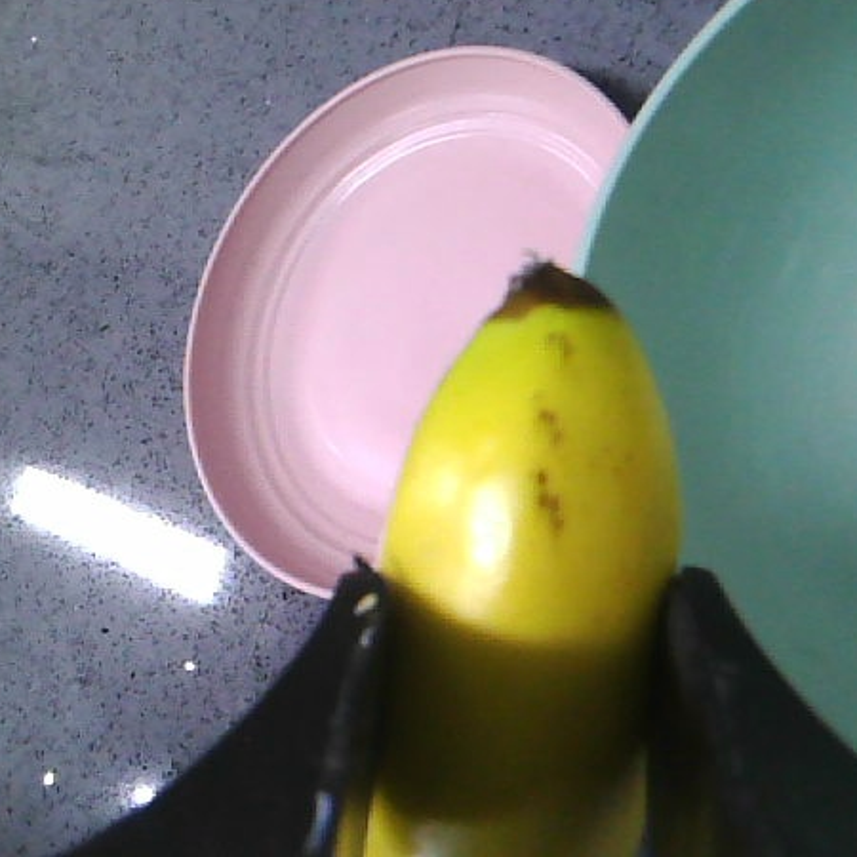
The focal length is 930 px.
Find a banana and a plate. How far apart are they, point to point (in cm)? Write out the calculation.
Banana: pixel (536, 515), depth ~ 9.8 cm
Plate: pixel (379, 233), depth ~ 36.0 cm
Difference in the image plane ~ 8.6 cm
Depth difference = 36.0 - 9.8 = 26.2 cm
Straight-line distance = sqrt(difference in the image plane**2 + depth difference**2) = sqrt(8.6**2 + 26.2**2) = 27.6 cm
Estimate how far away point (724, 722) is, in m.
0.08
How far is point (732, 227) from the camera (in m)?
0.23
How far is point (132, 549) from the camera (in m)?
0.38
